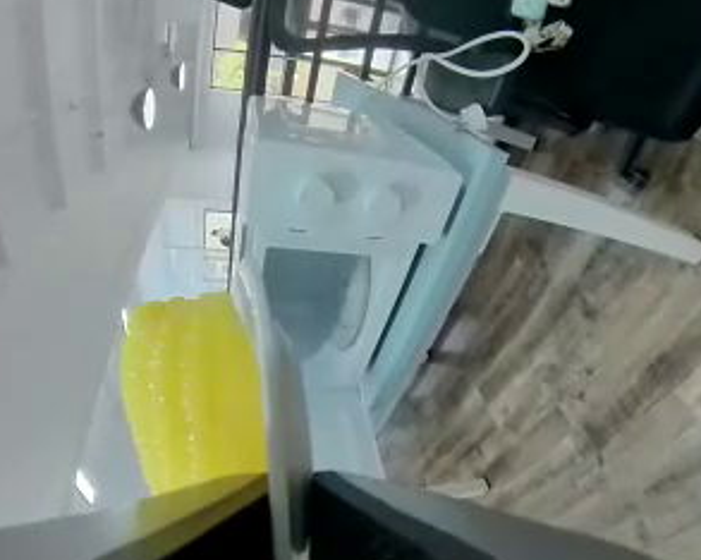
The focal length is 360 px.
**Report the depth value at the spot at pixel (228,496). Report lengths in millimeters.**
78 mm

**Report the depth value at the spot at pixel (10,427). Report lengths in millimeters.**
2014 mm

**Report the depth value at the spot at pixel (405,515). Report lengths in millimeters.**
72 mm

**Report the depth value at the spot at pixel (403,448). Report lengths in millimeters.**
1904 mm

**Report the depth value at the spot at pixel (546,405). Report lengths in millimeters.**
1108 mm

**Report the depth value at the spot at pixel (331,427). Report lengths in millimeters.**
560 mm

